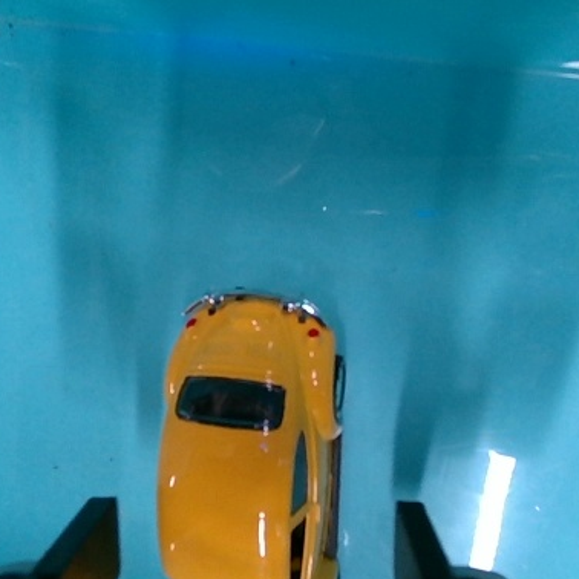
tool tip to the yellow beetle car located at (250, 475), in tool frame
left 0.1cm, up 2.4cm and back 2.5cm
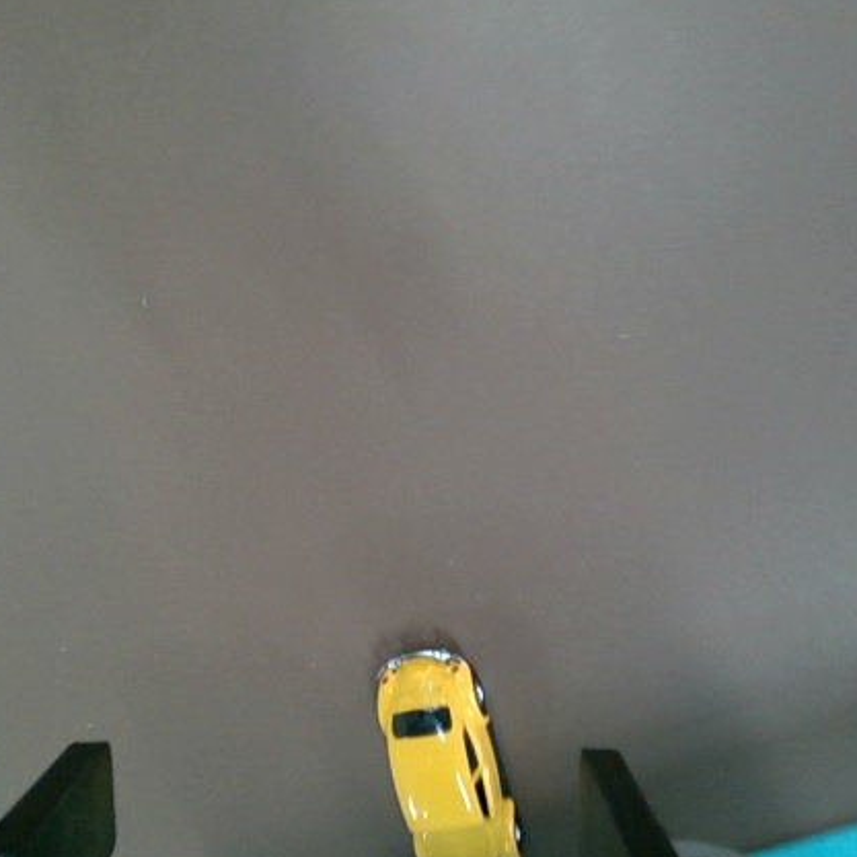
tool tip to the car, in tool frame
right 3.0cm, down 7.9cm and forward 15.7cm
